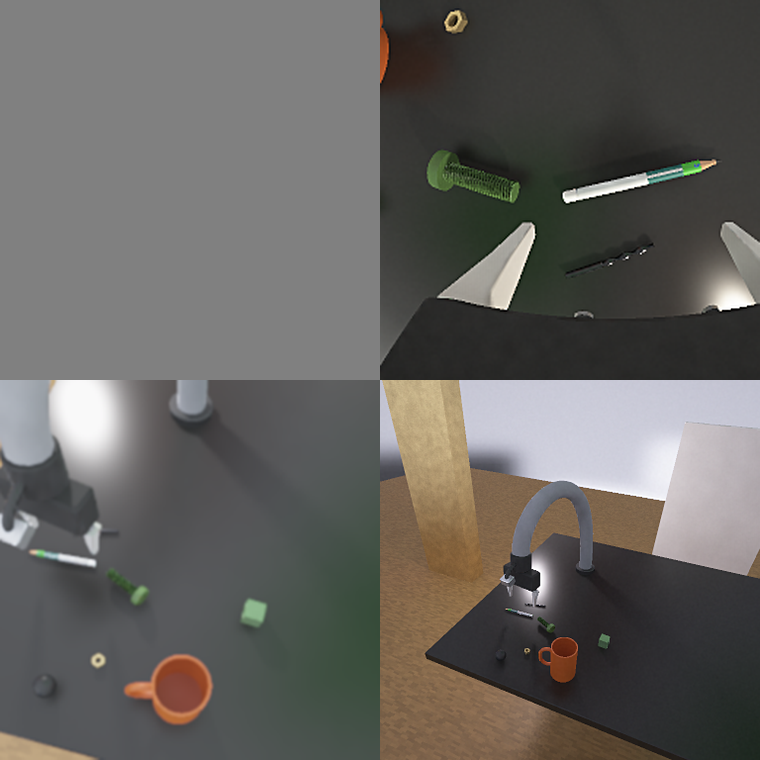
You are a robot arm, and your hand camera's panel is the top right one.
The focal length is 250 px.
Question: Measure the bolt at (468, 177) to the nut at (452, 21), straight line.
Answer: They're about 12.6 centimetres apart.

Question: If you stretched a string from the point at (582, 205) straight to the pen at (636, 180), how long would it be?
Answer: Approximately 4.5 centimetres.

Question: Compute the depth of the nut at (452, 21) in camera coordinates.
Answer: Somewhere near 15.5 centimetres.

Question: For this photo, is the bolt at (468, 177) or the point at (670, 107) closer to the camera?
Answer: The point at (670, 107) is closest.

Question: Given the point at (734, 22) and the point at (743, 179), return the one closer to the camera.
Answer: The point at (734, 22) is nearer the lens.

Question: Is the point at (664, 43) more in the foreground than the point at (582, 205)? (Y/N)
Answer: Y

Question: Quick one: depth of the pen at (636, 180)?
Answer: It's 16.4 centimetres away.

